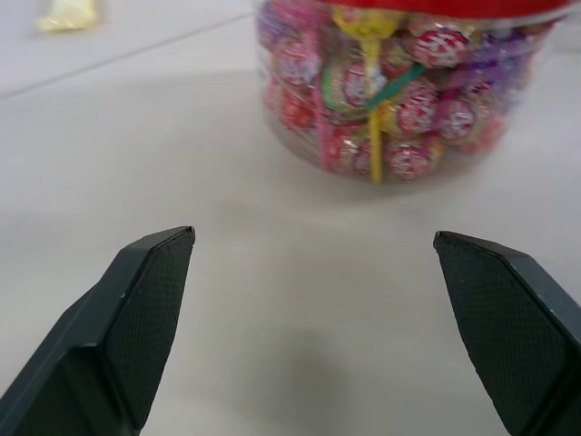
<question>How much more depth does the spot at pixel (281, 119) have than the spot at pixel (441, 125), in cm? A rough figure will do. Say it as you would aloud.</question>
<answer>Three centimetres.</answer>
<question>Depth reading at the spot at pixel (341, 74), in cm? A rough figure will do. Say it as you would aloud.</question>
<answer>Sixteen centimetres.</answer>
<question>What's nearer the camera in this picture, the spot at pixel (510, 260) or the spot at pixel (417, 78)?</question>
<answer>The spot at pixel (510, 260).</answer>
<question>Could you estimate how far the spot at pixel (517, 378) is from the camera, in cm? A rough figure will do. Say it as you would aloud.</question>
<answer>Seven centimetres.</answer>
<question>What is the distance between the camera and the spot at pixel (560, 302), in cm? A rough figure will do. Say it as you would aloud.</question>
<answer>Six centimetres.</answer>
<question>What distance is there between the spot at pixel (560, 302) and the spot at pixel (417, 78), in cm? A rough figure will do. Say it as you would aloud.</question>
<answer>Eleven centimetres.</answer>
